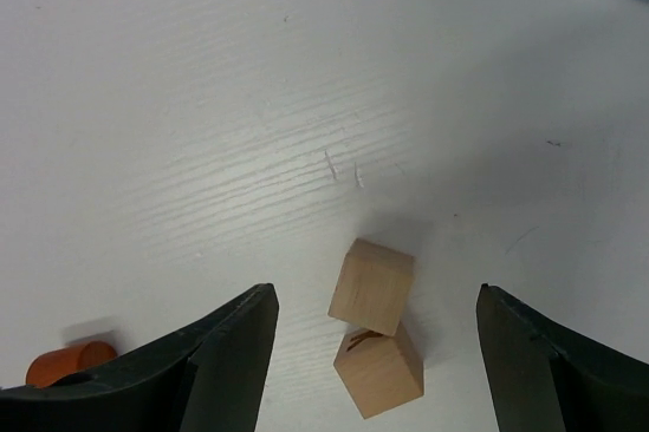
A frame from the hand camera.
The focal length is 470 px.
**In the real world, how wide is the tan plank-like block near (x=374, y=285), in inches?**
1.2 inches.

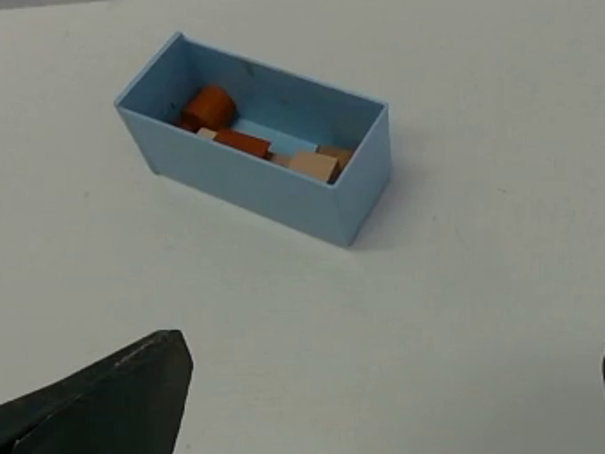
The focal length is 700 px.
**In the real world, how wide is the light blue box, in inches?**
3.8 inches.

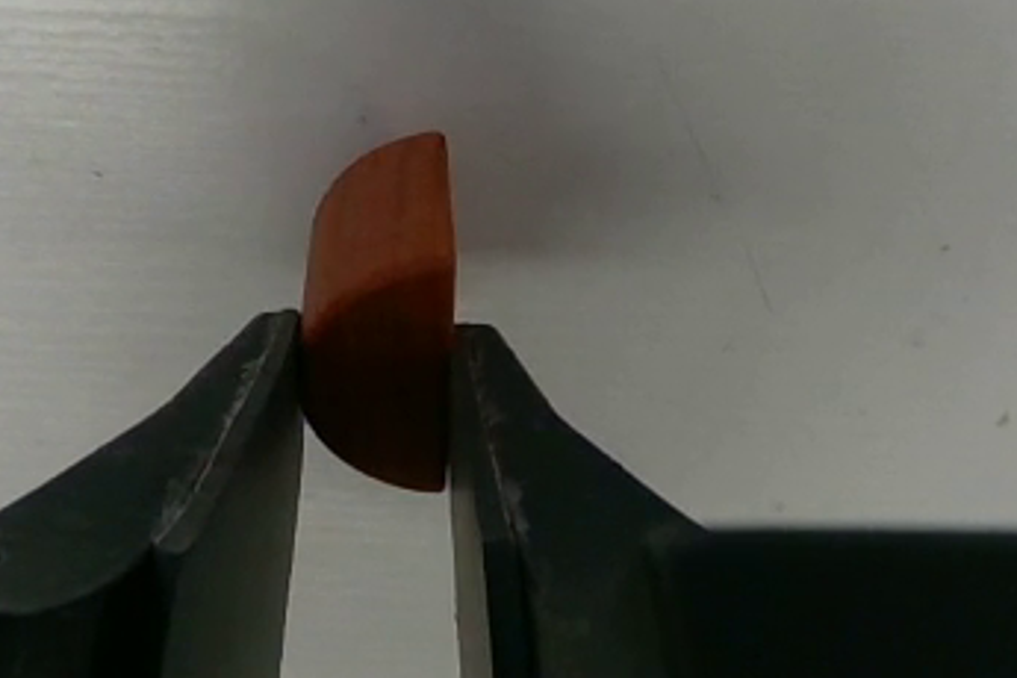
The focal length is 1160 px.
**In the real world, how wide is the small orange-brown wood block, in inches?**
0.7 inches.

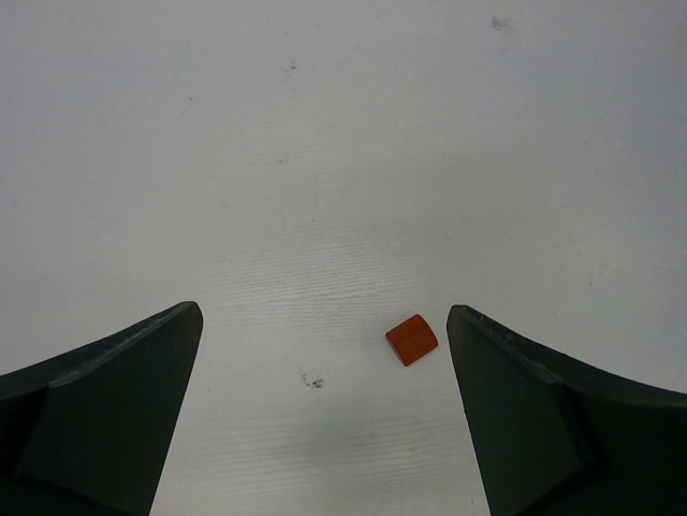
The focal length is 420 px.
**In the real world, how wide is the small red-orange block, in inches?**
1.2 inches.

